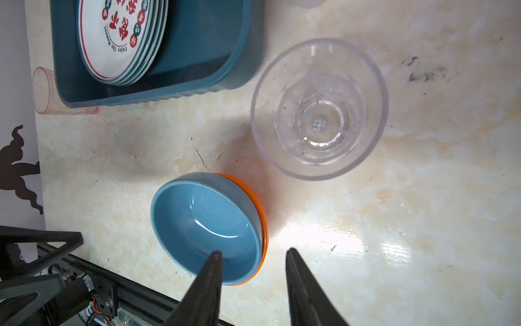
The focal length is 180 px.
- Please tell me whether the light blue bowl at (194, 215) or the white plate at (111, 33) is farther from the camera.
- The white plate
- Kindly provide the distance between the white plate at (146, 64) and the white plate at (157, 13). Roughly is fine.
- 6 cm
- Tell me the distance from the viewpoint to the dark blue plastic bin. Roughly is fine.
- 25 cm
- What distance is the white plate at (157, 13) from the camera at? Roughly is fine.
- 23 cm
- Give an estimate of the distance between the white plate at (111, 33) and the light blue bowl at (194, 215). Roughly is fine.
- 31 cm
